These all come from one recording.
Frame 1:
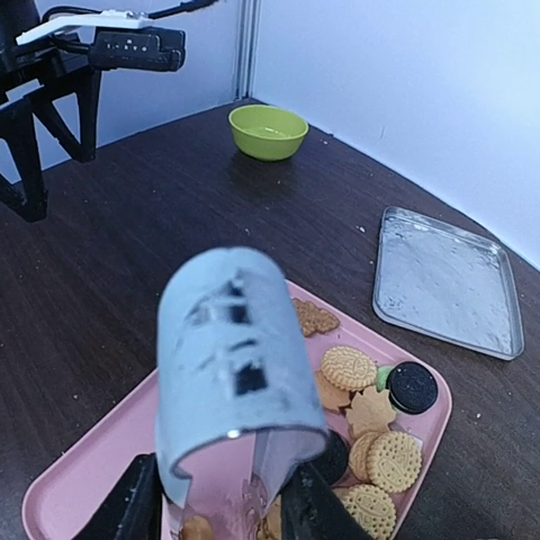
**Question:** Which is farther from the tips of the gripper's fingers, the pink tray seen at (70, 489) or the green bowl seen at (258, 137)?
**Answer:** green bowl

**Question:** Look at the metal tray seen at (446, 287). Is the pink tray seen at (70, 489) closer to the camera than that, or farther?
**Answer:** closer

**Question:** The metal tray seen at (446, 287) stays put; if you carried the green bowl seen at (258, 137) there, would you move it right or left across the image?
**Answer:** right

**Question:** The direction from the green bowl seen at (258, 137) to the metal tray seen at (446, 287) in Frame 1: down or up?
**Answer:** down

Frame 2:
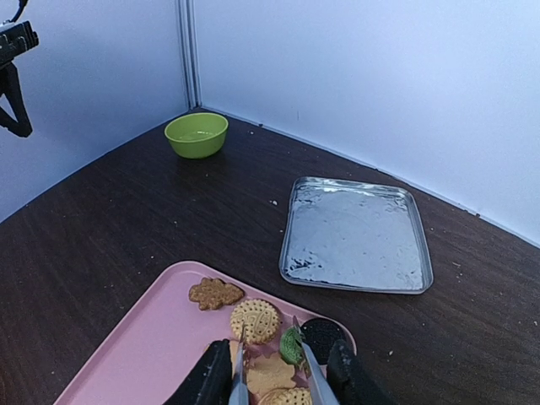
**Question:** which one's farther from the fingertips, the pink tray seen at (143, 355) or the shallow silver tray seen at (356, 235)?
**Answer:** shallow silver tray

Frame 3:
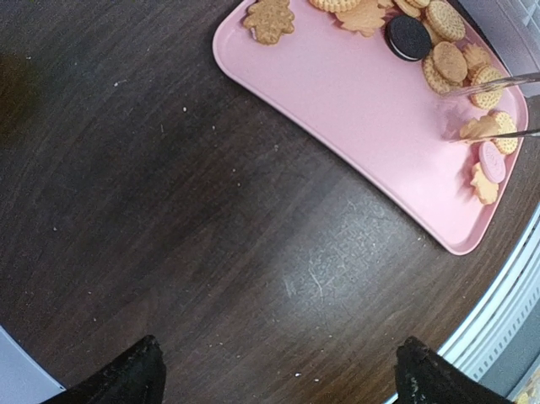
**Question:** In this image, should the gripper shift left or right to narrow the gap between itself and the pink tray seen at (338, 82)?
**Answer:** right

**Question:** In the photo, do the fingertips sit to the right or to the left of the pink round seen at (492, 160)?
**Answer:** left

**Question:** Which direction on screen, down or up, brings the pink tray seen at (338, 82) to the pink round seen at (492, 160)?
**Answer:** down

